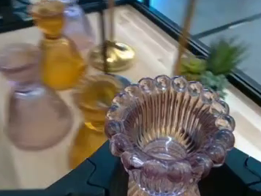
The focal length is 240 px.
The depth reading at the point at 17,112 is 22.5 cm.
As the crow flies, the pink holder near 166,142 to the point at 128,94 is 2.6 cm.
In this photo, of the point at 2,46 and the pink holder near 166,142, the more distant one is the point at 2,46.
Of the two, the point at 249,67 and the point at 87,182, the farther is the point at 249,67.
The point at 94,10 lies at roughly 73.7 cm from the camera.
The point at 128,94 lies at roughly 7.7 cm from the camera.
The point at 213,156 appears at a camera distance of 6.5 cm.
